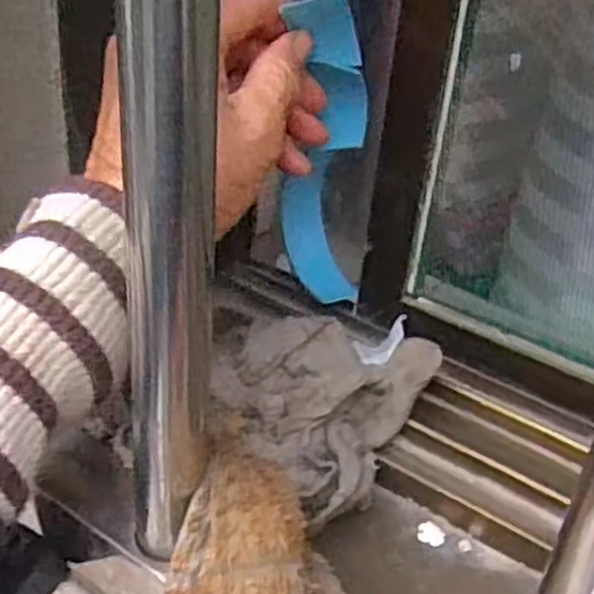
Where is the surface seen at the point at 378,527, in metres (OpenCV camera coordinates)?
(0.030, 0.086, 0.300)

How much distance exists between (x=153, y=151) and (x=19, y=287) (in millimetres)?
69

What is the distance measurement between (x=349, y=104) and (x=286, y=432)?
0.134 metres

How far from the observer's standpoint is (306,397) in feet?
1.014

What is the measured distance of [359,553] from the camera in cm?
28.8

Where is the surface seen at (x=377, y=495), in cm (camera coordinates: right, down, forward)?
(3.1, 7.7, 31.3)

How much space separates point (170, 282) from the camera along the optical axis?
202mm

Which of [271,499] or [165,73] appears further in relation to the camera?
[271,499]

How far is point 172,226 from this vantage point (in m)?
0.195

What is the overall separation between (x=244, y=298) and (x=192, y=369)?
17.2cm

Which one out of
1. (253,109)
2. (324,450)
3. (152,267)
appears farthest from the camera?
(324,450)

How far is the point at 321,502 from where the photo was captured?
0.913ft

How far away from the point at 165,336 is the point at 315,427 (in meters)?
0.113

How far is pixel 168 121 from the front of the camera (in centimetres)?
18.0

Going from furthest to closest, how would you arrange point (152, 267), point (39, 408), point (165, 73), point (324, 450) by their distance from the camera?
point (324, 450), point (39, 408), point (152, 267), point (165, 73)

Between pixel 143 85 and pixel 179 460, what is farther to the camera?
pixel 179 460

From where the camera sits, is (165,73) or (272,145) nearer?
(165,73)

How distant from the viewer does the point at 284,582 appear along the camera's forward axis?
0.224m

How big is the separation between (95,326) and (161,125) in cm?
7.6

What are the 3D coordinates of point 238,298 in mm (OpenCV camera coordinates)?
(-28, 1, 393)

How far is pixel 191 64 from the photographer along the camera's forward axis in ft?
0.576

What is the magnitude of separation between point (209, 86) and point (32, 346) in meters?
0.091

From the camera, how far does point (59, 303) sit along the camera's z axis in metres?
0.228
